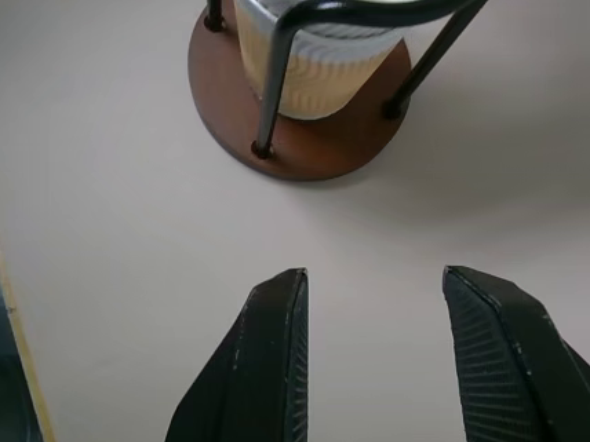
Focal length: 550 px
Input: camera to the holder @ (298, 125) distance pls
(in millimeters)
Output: Approx. 255 millimeters
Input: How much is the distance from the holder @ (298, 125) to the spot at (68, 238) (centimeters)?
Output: Approx. 11.4 centimeters
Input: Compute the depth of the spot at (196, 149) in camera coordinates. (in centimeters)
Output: Approx. 25.6 centimeters
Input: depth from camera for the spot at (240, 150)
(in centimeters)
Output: Approx. 25.0 centimeters
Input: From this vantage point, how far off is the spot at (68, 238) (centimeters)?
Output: Approx. 24.1 centimeters
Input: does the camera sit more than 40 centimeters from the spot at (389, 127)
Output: No
